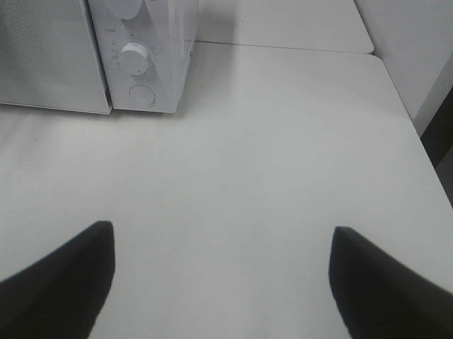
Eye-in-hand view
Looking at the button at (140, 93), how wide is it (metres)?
Close to 0.036 metres.
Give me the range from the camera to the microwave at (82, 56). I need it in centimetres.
About 45.9 centimetres from the camera.
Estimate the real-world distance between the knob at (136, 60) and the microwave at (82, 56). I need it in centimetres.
About 7.6 centimetres.
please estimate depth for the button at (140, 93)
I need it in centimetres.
Roughly 49.5 centimetres from the viewpoint.
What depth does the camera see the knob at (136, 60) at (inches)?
17.4 inches or so.
